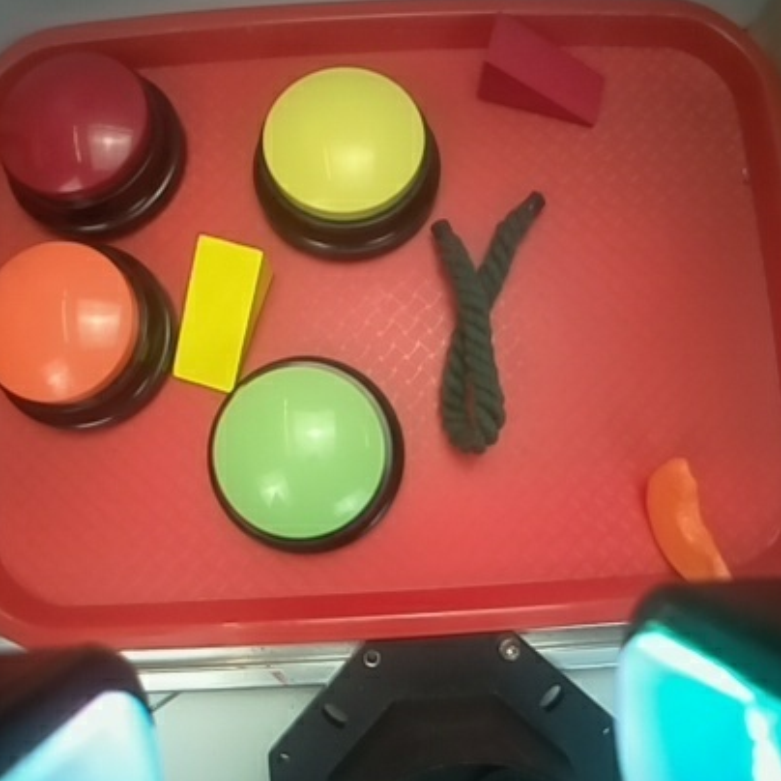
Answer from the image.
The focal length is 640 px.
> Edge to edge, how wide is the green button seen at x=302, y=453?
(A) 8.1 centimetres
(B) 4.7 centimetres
A
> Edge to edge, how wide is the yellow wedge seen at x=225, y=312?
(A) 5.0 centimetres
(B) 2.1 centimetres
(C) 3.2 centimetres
C
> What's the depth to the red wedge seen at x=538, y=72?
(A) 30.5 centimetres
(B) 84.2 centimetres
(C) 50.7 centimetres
A
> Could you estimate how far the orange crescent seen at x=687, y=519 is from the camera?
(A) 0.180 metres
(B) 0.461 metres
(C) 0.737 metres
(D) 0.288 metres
D
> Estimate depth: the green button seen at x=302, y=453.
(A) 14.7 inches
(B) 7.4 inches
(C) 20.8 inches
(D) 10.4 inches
D
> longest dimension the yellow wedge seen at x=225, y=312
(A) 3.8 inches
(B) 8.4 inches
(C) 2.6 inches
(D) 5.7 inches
C
